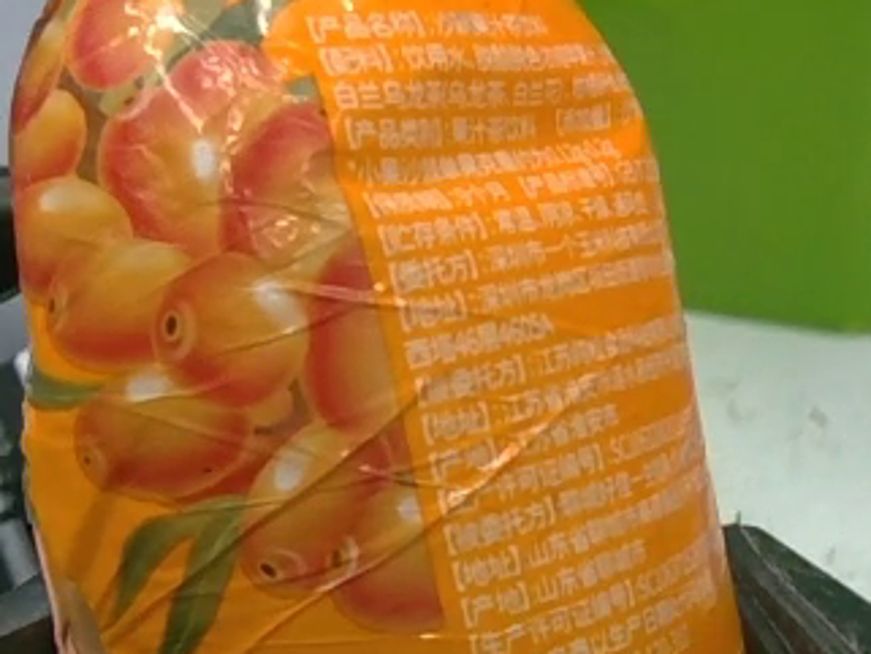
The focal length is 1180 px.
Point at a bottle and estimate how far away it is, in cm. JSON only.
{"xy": [378, 508], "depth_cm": 8.3}
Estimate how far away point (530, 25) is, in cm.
9.4
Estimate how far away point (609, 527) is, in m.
0.09
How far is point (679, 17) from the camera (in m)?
0.54
